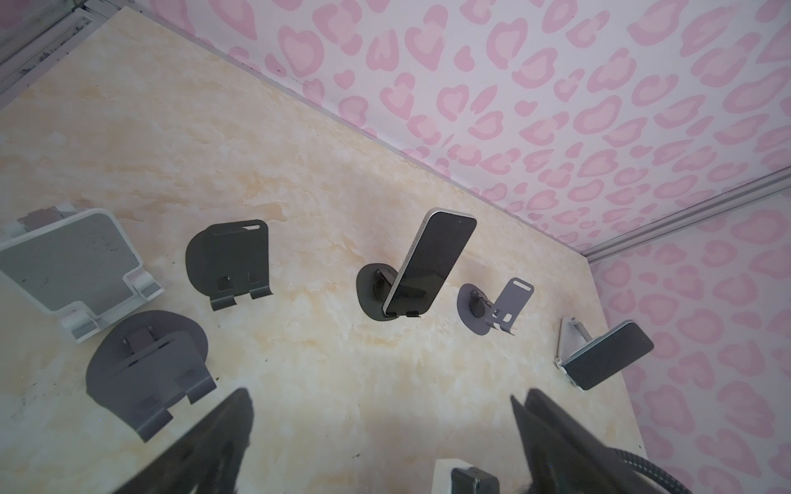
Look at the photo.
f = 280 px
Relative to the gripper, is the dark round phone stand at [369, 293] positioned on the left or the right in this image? Left.
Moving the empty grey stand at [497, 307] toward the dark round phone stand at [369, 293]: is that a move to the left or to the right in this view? Left.
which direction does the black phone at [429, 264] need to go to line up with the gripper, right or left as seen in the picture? Left.
